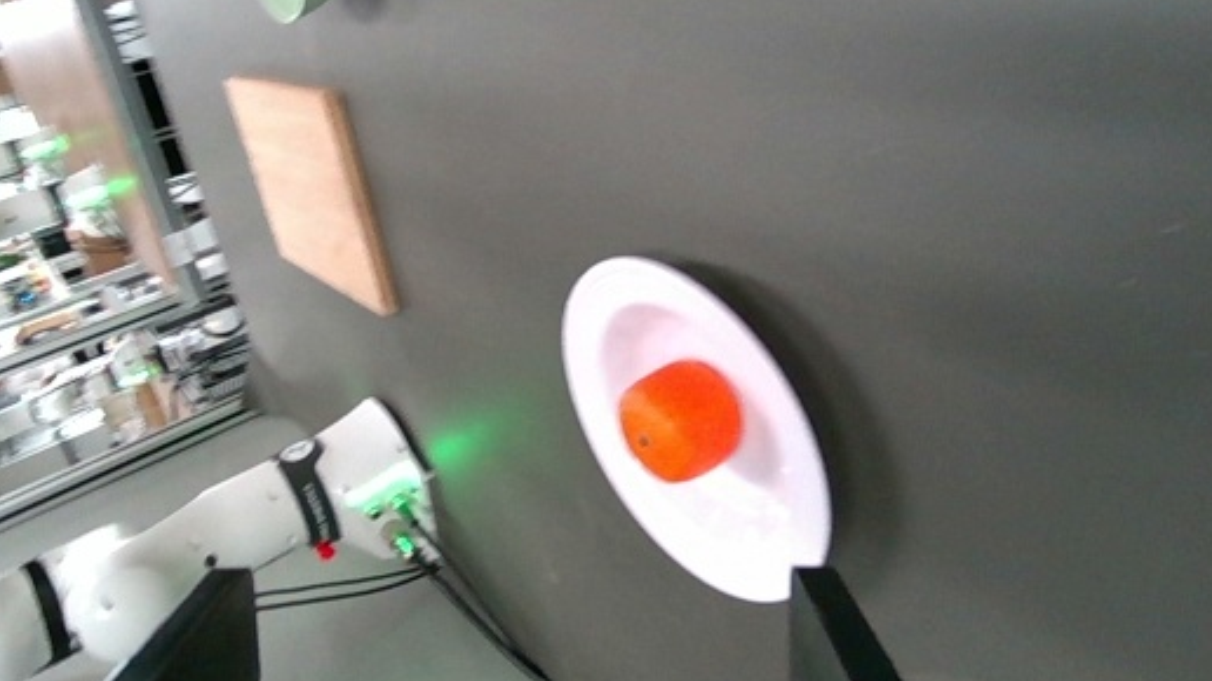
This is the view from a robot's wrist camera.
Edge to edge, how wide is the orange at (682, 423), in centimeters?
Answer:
6.8 cm
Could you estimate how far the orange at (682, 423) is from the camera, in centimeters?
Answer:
50.6 cm
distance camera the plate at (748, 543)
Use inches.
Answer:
21.2 in
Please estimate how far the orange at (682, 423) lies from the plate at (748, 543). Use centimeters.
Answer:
9.3 cm
